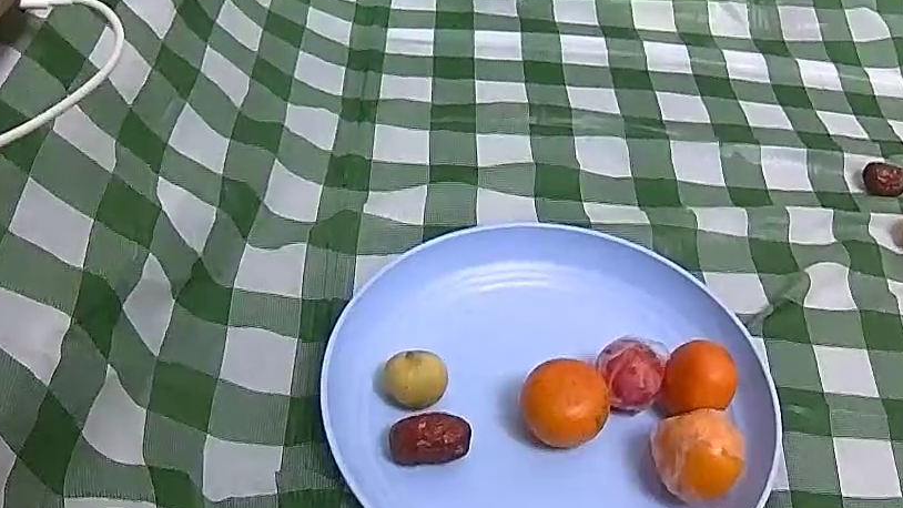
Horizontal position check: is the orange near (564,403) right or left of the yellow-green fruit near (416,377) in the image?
Right
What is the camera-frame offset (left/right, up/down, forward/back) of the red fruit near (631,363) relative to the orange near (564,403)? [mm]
Right by 32 millimeters, up by 15 millimeters, forward by 15 millimeters
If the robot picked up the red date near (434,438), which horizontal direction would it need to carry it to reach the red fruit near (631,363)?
Right
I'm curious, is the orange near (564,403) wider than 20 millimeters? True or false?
True
